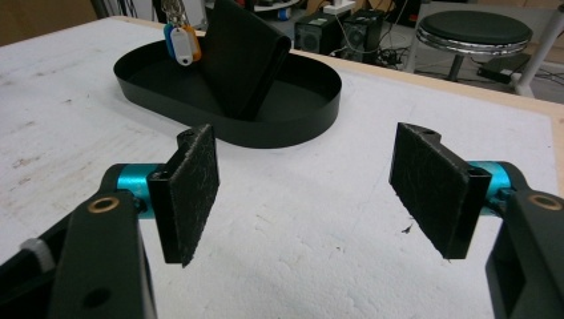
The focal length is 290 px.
depth of the point at (452,71)
(1) 369 mm (2) 611 mm (3) 1013 mm (4) 1679 mm
-> (3) 1013 mm
distance the point at (452,71) and the point at (354,75)
(1) 834 mm (2) 1612 mm
-> (1) 834 mm
Where along the depth axis is the point at (362,287), counting from the camera?
(1) 406 mm (2) 168 mm (3) 108 mm (4) 261 mm
-> (2) 168 mm
what depth is the point at (498,255) at
(1) 75 mm (2) 230 mm (3) 131 mm (4) 43 mm
-> (1) 75 mm
What's the z-distance of the point at (337,64) from the camera?
(1) 436 mm (2) 709 mm
-> (1) 436 mm
How far away does the point at (354,75) sit from the point where this was shot?
(1) 217 mm (2) 385 mm (3) 684 mm
-> (2) 385 mm
